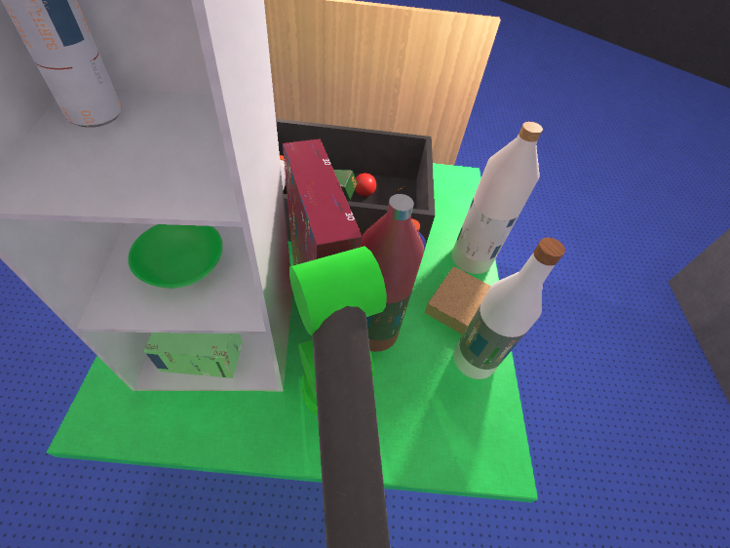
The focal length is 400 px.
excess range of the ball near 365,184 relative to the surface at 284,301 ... 28.1 centimeters
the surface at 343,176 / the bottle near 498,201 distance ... 32.5 centimeters
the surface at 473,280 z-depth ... 77.7 centimeters
